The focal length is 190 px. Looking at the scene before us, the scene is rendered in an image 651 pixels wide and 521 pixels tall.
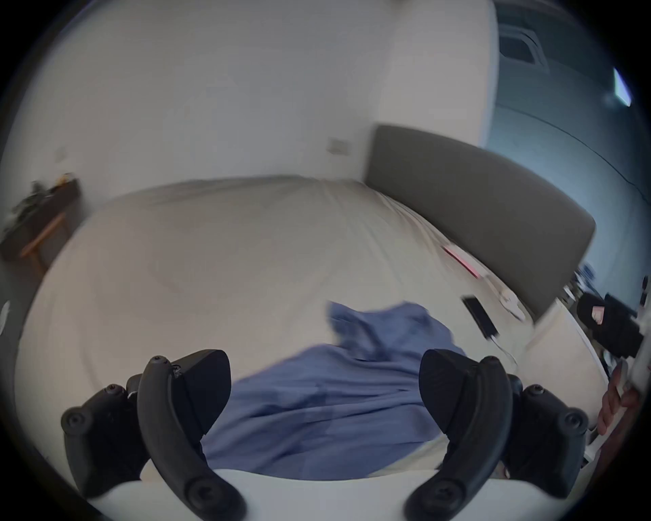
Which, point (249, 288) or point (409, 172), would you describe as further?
point (409, 172)

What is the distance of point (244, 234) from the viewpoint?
0.584m

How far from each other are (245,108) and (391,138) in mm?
985

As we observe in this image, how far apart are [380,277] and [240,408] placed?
45.6 cm

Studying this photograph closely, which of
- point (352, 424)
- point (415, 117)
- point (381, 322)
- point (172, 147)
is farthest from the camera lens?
point (415, 117)

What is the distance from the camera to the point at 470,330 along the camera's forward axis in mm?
413

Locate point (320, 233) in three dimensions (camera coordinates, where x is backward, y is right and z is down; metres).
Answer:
(-0.663, -0.018, -0.095)

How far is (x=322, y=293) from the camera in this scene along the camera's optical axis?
44.5cm

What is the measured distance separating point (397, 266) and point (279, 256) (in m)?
0.366

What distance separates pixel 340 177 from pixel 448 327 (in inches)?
50.56

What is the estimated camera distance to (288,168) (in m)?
1.202

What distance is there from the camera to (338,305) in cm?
42.4

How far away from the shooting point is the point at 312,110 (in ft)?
3.290

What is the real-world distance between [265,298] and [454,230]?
38.03 inches

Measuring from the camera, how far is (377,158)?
130.3 centimetres

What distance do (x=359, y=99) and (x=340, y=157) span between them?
1.557 ft

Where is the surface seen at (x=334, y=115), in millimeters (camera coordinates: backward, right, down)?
(-1068, 56, -991)

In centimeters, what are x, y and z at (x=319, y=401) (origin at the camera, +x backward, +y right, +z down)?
(-25.4, -1.1, 22.2)

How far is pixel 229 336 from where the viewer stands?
31.2 centimetres

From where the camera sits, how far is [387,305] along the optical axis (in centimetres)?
44.9

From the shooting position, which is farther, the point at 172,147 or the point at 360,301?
the point at 172,147

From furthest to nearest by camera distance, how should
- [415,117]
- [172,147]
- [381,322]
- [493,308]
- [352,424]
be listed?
[415,117], [172,147], [493,308], [381,322], [352,424]
